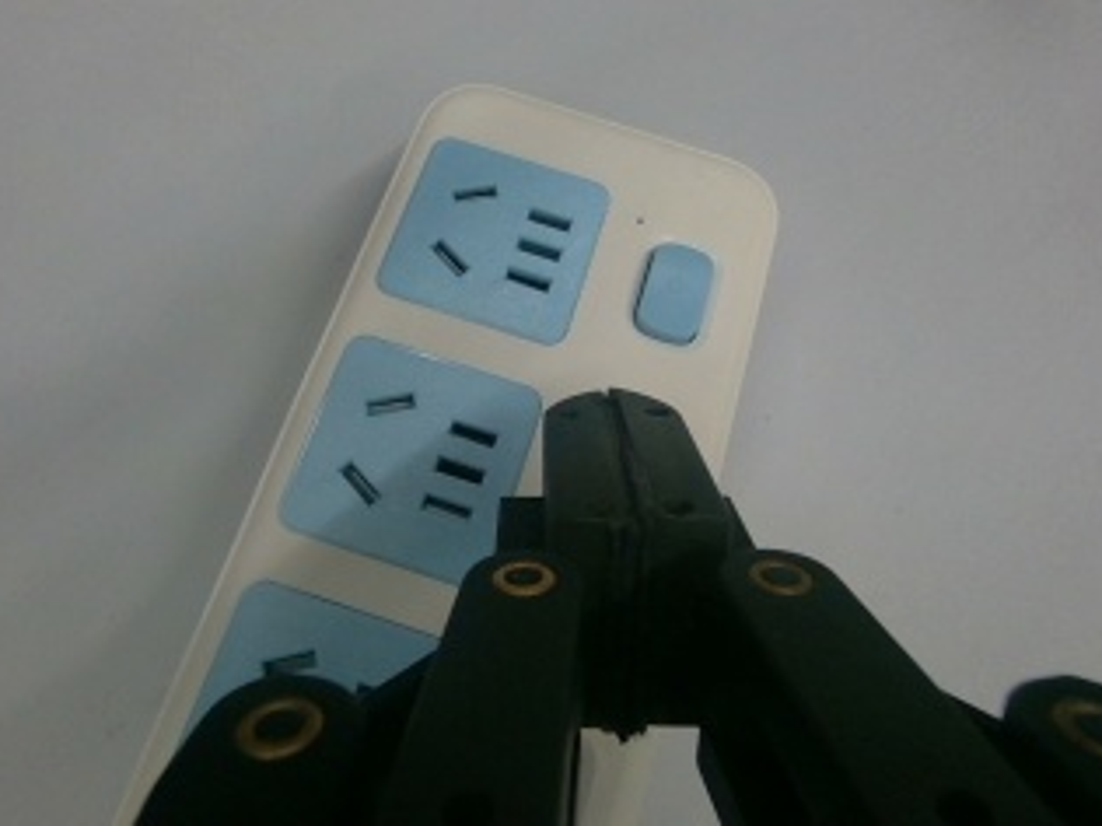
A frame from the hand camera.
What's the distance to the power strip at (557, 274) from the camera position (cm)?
13.5 centimeters from the camera.
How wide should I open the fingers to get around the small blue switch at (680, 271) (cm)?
Approximately 1.2 centimeters.
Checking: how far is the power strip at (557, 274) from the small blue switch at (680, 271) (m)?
Just about 0.022 meters.
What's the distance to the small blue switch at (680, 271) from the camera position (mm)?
It's roughly 136 millimeters from the lens.
